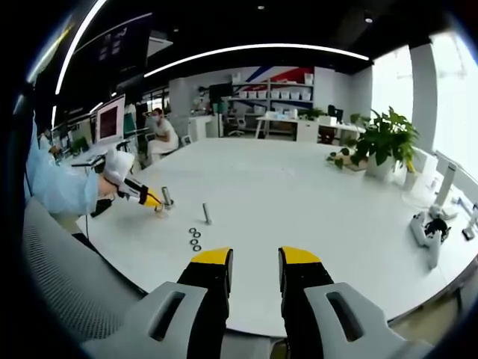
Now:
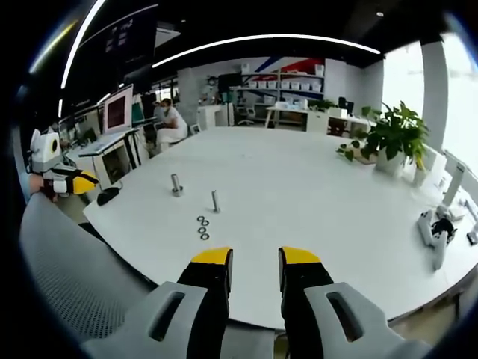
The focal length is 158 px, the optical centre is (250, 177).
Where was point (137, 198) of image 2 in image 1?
[130, 210]
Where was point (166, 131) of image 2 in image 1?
[157, 142]
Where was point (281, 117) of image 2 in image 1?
[271, 127]
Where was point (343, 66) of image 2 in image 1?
[331, 74]
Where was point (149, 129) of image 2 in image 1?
[140, 140]
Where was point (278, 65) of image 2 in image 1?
[268, 75]
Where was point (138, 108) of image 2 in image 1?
[130, 118]
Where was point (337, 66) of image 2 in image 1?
[326, 75]
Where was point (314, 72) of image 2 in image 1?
[303, 81]
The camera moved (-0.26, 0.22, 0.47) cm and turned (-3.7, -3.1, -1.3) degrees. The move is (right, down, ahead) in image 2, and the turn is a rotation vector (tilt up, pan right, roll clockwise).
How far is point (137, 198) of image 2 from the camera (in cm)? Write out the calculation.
Match in image 1: (130, 210)
Lens distortion: too large to triangulate
Estimated depth ≈ 42.4 cm
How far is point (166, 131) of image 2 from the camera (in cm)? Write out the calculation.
Match in image 1: (157, 142)
Lens distortion: too large to triangulate
Estimated depth ≈ 212.2 cm
